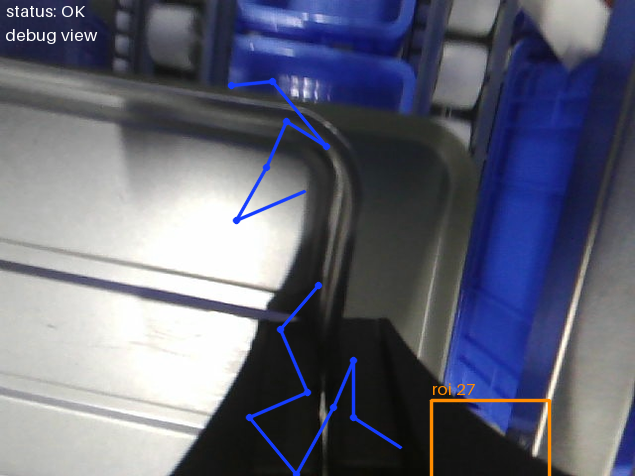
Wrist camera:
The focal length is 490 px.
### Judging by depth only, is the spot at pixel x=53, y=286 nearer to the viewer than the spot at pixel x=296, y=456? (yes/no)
No

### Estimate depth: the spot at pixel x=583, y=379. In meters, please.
0.191 m

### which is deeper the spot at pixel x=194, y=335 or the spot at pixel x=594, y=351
The spot at pixel x=594, y=351

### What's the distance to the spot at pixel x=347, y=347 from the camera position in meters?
0.106 m

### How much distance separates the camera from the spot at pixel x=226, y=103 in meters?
0.127 m

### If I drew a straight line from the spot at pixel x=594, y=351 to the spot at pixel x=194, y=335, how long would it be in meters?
0.149 m

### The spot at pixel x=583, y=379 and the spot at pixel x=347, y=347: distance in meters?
0.132 m

